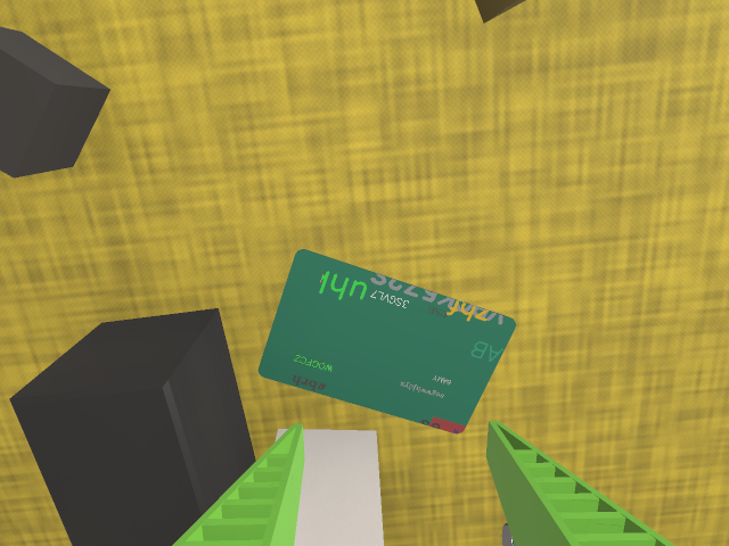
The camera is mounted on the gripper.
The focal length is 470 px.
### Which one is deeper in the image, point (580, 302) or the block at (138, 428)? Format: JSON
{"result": "point (580, 302)"}

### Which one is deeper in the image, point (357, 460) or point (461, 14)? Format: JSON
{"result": "point (357, 460)"}

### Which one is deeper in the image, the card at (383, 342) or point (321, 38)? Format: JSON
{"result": "card at (383, 342)"}

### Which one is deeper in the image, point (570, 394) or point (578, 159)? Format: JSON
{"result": "point (570, 394)"}

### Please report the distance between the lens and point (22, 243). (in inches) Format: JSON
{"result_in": 6.5}

